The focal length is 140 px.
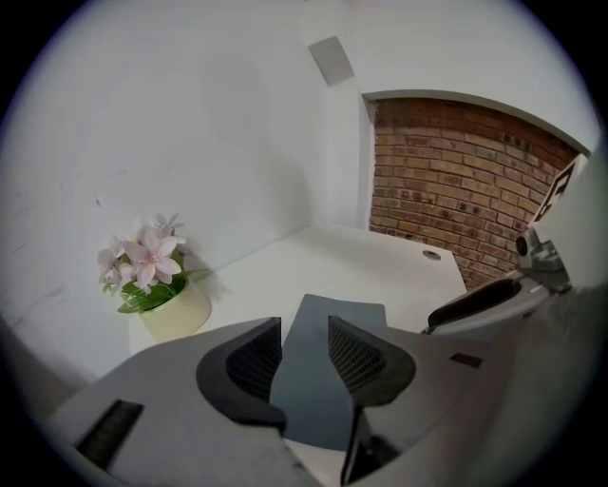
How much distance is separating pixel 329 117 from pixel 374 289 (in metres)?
0.830

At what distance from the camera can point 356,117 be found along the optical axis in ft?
1.805

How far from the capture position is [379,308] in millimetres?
239

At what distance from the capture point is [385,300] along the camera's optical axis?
267 millimetres

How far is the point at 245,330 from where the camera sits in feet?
0.221

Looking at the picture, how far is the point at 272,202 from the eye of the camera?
1.613 ft

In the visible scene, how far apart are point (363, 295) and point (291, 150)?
1.787ft

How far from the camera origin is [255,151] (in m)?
0.388

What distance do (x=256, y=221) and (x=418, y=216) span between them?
863 millimetres

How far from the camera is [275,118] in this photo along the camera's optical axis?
1.309 ft

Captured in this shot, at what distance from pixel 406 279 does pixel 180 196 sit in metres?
0.590

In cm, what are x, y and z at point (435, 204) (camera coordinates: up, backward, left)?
(21.3, -62.3, -72.1)

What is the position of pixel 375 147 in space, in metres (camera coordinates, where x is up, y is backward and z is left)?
(0.580, -0.727, -0.424)

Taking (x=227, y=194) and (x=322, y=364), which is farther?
(x=227, y=194)

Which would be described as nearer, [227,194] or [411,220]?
[227,194]

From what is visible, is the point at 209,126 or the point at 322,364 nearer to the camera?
the point at 322,364

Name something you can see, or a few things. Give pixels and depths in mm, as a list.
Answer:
- notebook (313, 366): 156 mm

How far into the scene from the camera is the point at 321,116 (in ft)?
1.877
